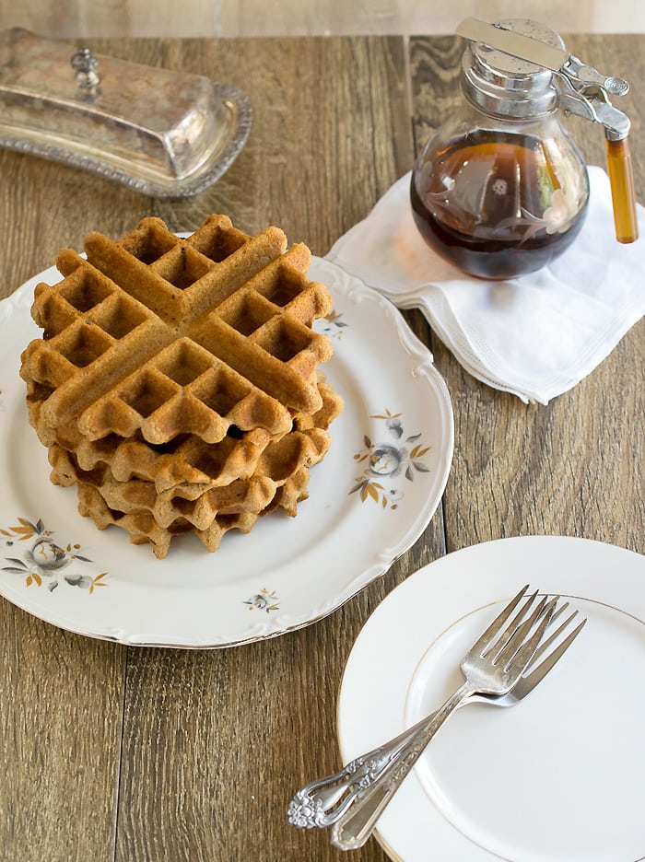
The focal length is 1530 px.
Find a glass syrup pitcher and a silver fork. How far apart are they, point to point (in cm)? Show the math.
Glass syrup pitcher: at (517, 155), depth ≈ 86.8 cm
Silver fork: at (417, 736), depth ≈ 69.9 cm
Difference across the image ≈ 30.4 cm
Depth difference = 86.8 - 69.9 = 16.9 cm
Distance = sqrt(difference across the image^2 + depth difference^2) = sqrt(30.4^2 + 16.9^2) = 34.8 cm
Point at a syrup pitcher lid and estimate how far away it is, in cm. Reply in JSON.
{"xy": [510, 75], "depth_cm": 82.4}
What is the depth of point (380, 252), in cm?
94.8
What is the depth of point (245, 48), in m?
1.10
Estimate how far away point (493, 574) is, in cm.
75.9
